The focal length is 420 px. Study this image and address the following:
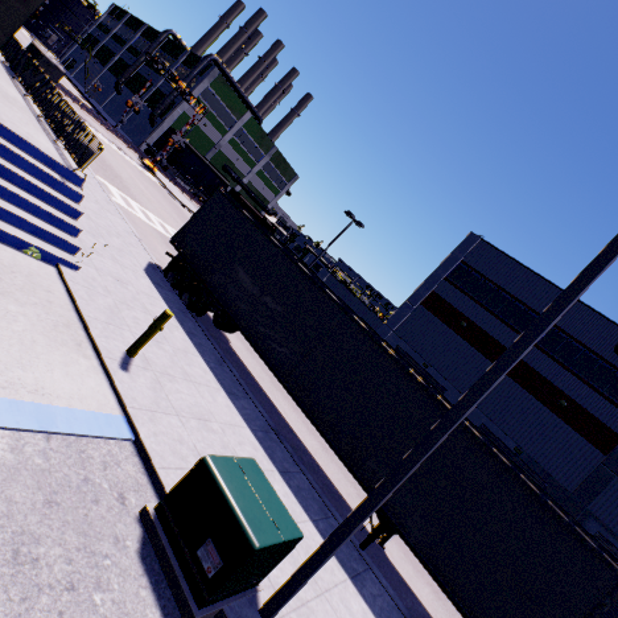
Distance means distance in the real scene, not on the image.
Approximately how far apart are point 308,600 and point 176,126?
6053cm

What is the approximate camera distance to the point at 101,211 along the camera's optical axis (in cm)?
1576

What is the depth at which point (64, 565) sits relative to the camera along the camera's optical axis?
4.51 metres

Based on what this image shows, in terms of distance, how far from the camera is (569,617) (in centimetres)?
780

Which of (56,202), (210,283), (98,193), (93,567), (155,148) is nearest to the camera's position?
(93,567)

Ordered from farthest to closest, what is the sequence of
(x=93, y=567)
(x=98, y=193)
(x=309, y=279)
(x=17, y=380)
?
(x=98, y=193) → (x=309, y=279) → (x=17, y=380) → (x=93, y=567)

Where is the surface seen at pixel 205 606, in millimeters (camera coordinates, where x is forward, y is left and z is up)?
(5223, 1209, -3473)

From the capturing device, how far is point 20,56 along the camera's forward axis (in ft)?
52.7

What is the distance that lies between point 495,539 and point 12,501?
8.31 m

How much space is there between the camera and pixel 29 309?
7.49m

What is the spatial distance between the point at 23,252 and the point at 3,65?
1211 centimetres

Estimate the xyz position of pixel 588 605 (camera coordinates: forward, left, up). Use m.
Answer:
(7.74, -4.97, -5.23)

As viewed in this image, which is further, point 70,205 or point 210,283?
point 210,283

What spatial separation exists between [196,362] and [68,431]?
17.2 ft

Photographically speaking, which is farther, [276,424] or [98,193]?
[98,193]

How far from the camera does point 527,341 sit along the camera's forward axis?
5487 millimetres

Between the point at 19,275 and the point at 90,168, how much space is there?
48.9 feet

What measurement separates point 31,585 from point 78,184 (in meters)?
9.82

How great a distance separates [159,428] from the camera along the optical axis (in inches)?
294

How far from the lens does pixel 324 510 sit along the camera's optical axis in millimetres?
9989

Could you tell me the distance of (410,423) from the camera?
1004 cm

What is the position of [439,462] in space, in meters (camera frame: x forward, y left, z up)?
(9.51, -2.89, -3.36)

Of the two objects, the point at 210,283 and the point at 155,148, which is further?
the point at 155,148
